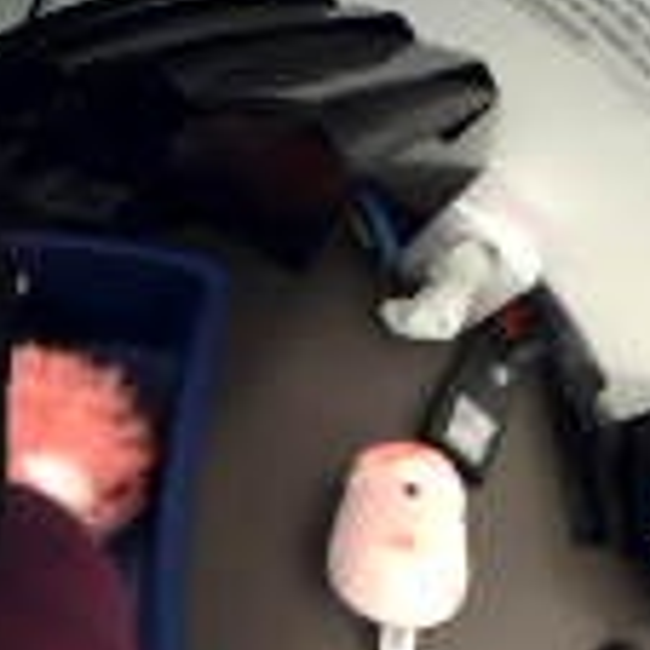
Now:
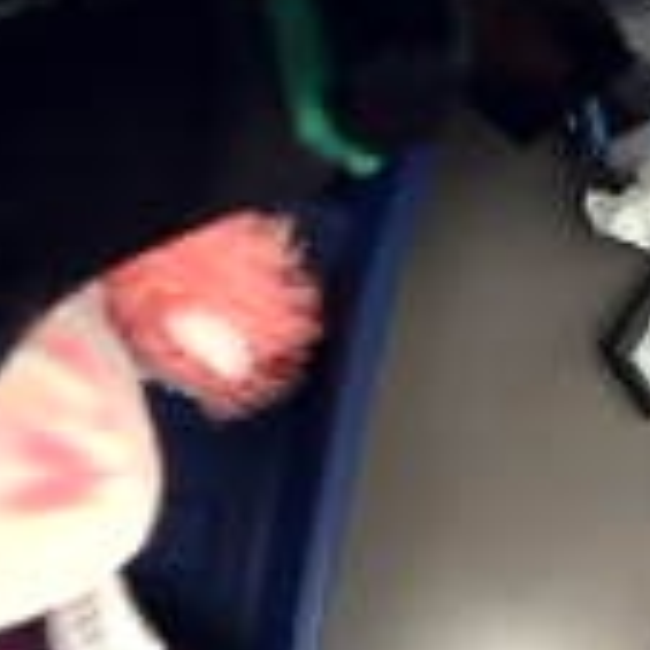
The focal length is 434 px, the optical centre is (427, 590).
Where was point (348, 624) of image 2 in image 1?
out of view
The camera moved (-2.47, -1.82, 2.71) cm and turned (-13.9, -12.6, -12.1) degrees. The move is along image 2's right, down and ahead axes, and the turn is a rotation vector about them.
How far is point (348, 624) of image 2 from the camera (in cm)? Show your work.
In image 1: out of view, so can't triangulate
Estimated depth ≈ 29.0 cm
